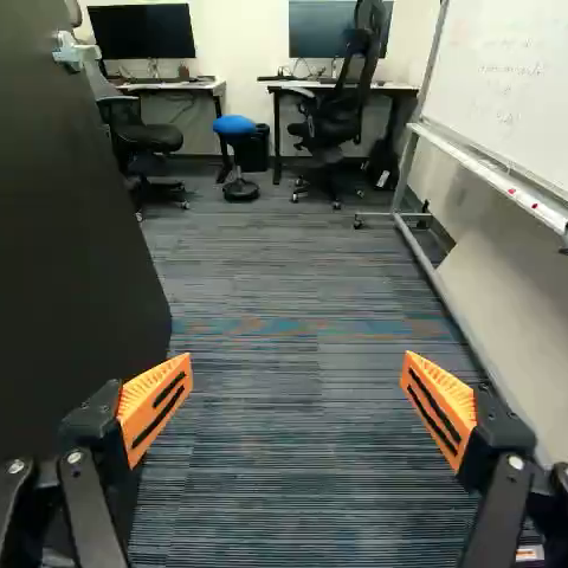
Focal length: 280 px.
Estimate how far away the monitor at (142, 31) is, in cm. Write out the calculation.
Real size ~ 80.0 cm
Edges: (94, 31), (192, 31)
Size in pixels = 192 - 94 = 98 px
Distance = focal length * real size / size in pixels = 280 * 80.0 / 98 = 228.6 cm
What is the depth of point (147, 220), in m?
2.10
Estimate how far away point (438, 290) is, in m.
1.43
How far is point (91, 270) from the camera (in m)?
0.67
